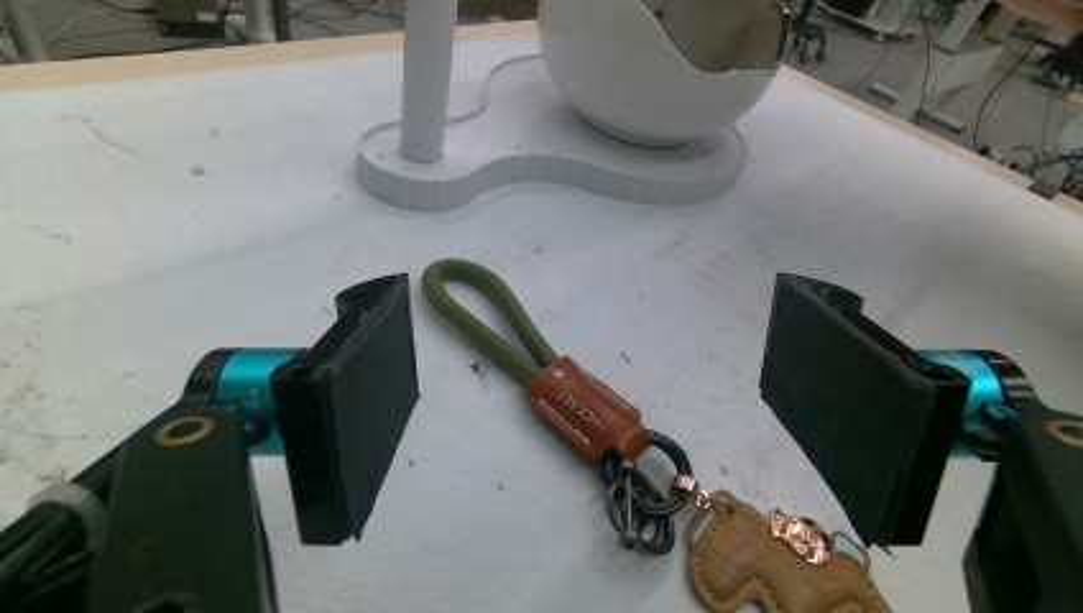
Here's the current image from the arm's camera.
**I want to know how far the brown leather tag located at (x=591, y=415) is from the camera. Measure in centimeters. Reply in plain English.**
The camera sees the brown leather tag located at (x=591, y=415) at a depth of 17.2 cm.

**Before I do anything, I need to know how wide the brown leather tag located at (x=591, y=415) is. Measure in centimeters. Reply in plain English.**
Measured across, the brown leather tag located at (x=591, y=415) comes to 2.1 cm.

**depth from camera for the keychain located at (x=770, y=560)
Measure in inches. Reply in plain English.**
Seen from the camera, the keychain located at (x=770, y=560) lies at a depth of 6.2 in.

